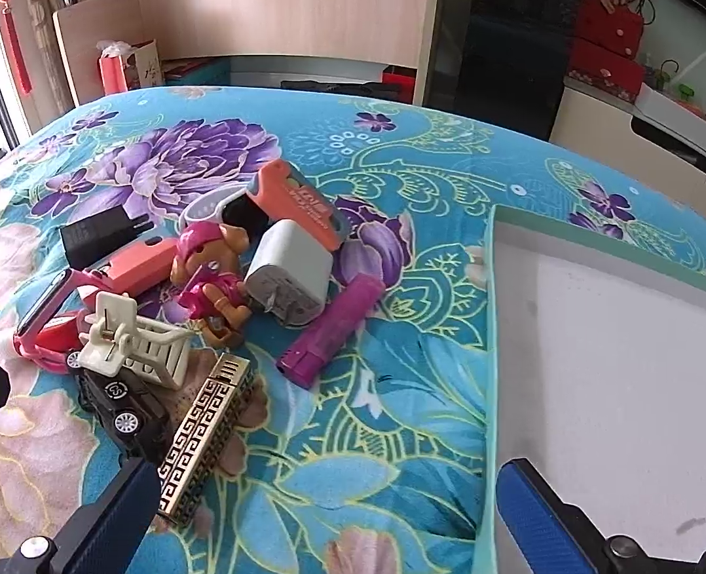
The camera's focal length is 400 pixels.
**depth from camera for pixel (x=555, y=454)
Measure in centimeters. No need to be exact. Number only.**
17

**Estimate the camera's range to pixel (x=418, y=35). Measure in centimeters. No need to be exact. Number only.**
120

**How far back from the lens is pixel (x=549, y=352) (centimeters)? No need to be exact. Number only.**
21

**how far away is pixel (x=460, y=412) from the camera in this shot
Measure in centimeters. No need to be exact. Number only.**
18

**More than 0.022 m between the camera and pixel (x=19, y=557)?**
Yes

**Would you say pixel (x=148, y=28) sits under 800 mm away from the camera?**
No

